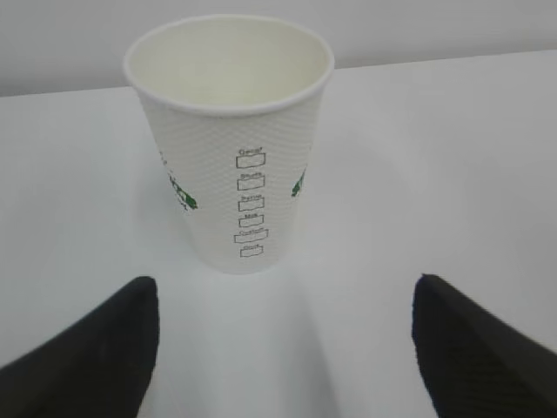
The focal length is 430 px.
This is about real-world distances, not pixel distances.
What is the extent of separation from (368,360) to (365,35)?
1.092 ft

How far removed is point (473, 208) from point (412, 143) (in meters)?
0.07

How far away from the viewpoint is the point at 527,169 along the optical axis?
0.31 meters

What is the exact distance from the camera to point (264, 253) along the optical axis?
0.746ft

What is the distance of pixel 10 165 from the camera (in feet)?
0.99

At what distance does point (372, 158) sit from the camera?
31.6 cm

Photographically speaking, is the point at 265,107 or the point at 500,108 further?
the point at 500,108

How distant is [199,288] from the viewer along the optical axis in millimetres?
230

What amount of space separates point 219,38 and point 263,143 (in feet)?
0.26

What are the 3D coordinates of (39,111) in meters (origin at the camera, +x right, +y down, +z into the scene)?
(-0.195, -0.069, 0.353)

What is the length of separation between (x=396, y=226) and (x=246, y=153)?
0.446 ft

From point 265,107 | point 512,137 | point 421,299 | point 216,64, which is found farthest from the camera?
point 512,137

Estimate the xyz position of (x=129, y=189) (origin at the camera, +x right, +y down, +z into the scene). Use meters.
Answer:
(-0.099, -0.004, 0.286)

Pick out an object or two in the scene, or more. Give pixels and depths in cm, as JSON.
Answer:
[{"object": "white paper cup", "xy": [236, 157], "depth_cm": 16.7}]

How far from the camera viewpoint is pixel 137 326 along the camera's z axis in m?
0.10

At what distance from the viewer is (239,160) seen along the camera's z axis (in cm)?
16.9

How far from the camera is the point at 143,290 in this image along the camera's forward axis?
10.4cm

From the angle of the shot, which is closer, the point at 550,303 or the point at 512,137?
the point at 550,303
